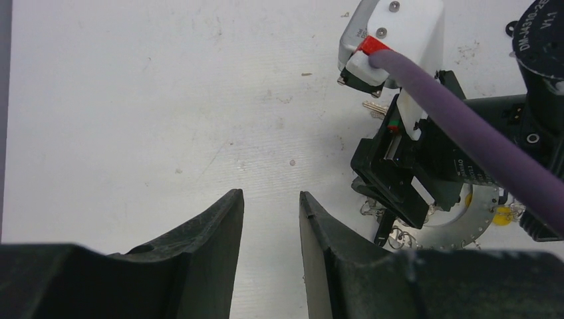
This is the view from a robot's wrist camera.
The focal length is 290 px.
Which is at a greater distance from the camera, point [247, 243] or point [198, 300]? point [247, 243]
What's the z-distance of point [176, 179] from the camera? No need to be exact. 34 cm
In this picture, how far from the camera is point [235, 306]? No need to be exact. 32 cm
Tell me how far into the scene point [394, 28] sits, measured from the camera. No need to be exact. 15 cm
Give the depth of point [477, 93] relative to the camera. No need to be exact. 33 cm
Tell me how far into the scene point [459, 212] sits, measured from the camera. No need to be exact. 31 cm
